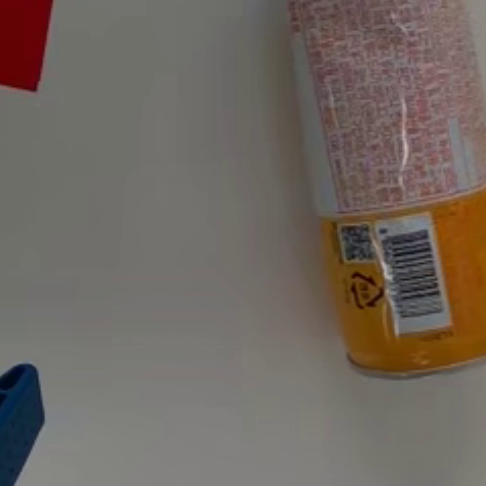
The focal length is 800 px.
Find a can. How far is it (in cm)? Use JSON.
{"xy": [391, 102], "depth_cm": 20.5}
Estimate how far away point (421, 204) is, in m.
0.206
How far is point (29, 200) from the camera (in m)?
0.230
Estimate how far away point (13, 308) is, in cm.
22.8
